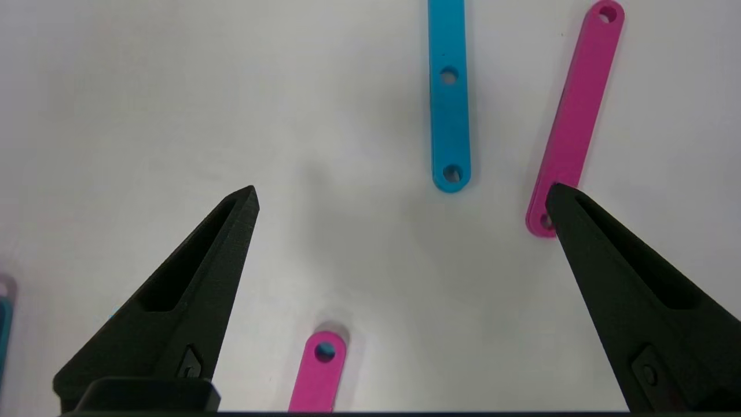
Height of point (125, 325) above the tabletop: 11 centimetres.
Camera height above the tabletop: 19 centimetres.
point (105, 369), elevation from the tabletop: 12 centimetres.
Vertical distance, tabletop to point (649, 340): 11 centimetres.
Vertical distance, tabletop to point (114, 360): 12 centimetres.
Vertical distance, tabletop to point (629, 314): 10 centimetres.
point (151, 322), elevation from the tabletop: 11 centimetres.
